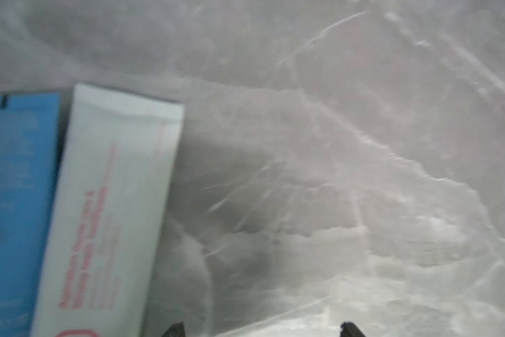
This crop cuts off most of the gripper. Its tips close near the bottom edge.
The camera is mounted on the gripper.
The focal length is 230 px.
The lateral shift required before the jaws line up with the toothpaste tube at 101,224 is 8.0 centimetres to the left.
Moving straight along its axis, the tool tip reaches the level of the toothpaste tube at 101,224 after 3.2 centimetres.
